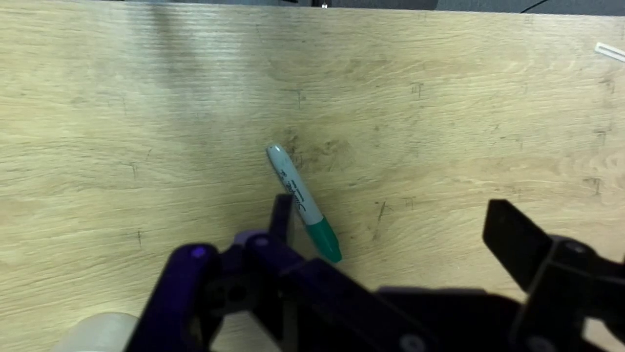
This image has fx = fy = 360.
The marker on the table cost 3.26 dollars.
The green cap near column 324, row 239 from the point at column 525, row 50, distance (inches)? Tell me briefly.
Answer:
Roughly 11.9 inches in a straight line.
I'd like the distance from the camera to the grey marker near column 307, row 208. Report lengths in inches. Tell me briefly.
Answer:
I'd say 14.2 inches.
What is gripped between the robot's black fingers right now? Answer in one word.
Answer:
Nothing
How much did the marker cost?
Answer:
3.26 dollars
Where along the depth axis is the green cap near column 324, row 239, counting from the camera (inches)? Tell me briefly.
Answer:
14.7 inches, roughly.
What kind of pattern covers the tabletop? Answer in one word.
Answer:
Woodgrain
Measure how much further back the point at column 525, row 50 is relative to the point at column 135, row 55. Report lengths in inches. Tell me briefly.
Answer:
Around 3.7 inches deeper.
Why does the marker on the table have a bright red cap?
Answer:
The cap is green, not red.
